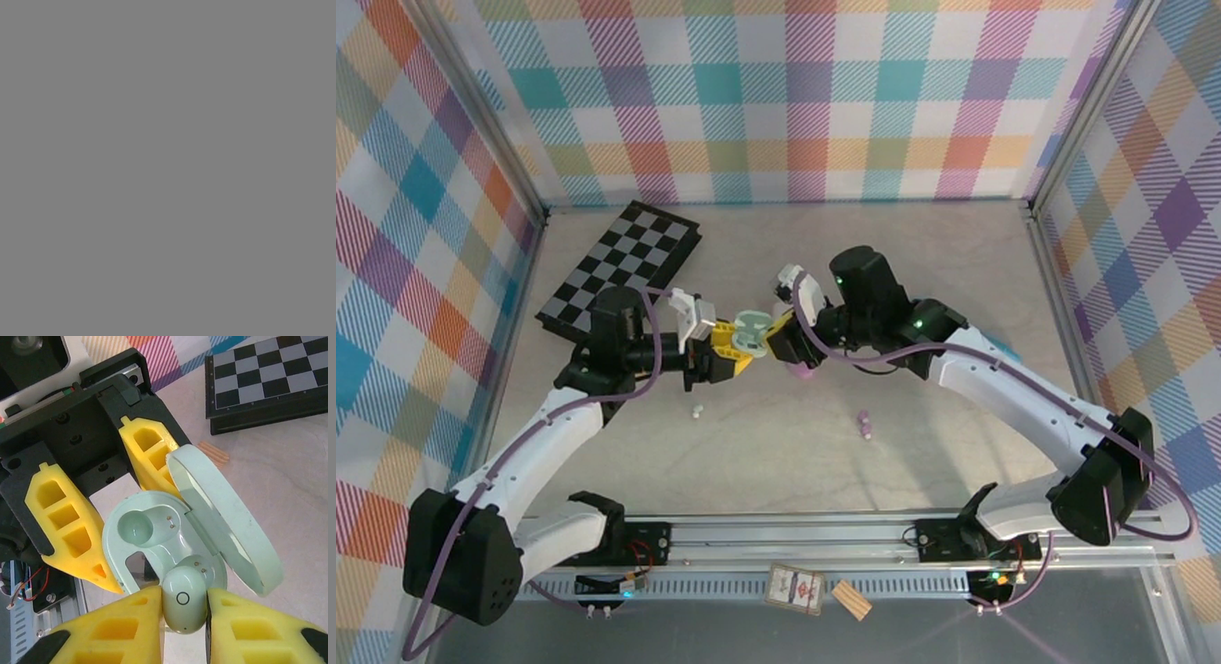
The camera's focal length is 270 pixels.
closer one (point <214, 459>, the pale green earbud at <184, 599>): pale green earbud at <184, 599>
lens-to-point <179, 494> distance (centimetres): 12
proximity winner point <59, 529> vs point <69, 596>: point <59, 529>
